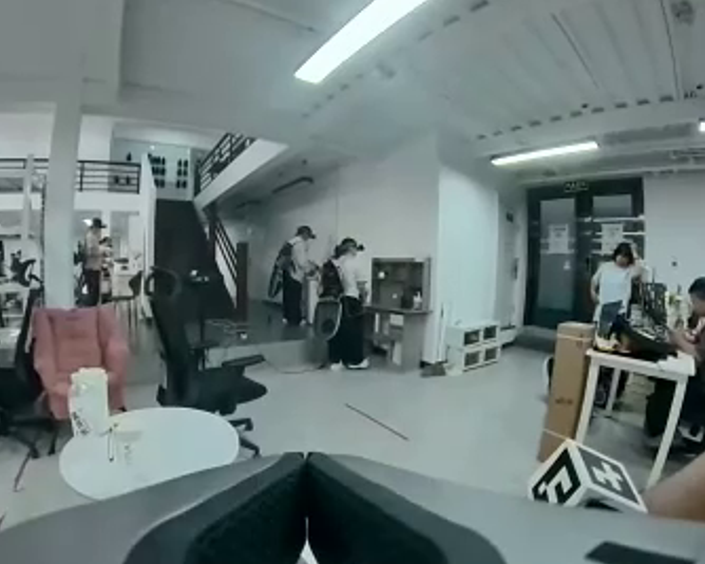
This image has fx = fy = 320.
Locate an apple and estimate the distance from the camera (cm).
not in frame

Where in the image can you see any ceiling strips?
(378, 22)

What distance separates the spot at (429, 47) from the camera, in cm?
216 cm

